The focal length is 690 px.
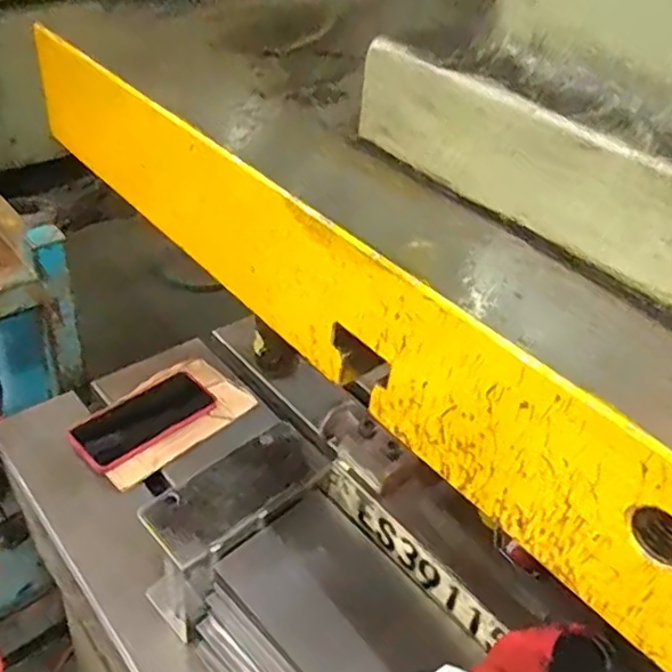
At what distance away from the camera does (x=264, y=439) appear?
2.158 feet

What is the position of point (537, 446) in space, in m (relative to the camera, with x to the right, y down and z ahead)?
(0.078, 0.043, 0.271)

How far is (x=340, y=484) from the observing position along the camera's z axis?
0.651m

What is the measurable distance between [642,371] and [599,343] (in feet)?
0.060

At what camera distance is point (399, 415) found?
1.094 ft

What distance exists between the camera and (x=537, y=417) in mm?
264

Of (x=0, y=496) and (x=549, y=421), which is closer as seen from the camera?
(x=549, y=421)

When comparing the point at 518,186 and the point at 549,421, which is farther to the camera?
the point at 518,186

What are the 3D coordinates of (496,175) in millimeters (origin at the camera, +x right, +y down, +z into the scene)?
(76, -76, 328)

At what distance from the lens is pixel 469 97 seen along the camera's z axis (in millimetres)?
323

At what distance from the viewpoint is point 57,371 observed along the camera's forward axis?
117.2cm

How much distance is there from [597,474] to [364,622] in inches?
15.53

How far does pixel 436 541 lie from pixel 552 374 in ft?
1.243

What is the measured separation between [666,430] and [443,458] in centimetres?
10.7

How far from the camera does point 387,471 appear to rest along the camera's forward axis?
600 mm

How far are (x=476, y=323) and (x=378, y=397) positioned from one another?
0.085 metres

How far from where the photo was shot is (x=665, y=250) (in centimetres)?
27.7

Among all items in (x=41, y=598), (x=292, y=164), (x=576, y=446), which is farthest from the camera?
(x=41, y=598)

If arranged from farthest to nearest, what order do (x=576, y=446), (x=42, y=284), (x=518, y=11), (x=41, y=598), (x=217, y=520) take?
(x=41, y=598), (x=42, y=284), (x=217, y=520), (x=518, y=11), (x=576, y=446)

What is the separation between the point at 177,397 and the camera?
2.791 feet

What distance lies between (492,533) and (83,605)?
42.1 centimetres

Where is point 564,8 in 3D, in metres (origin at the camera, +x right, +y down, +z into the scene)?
(0.098, -0.141, 0.298)
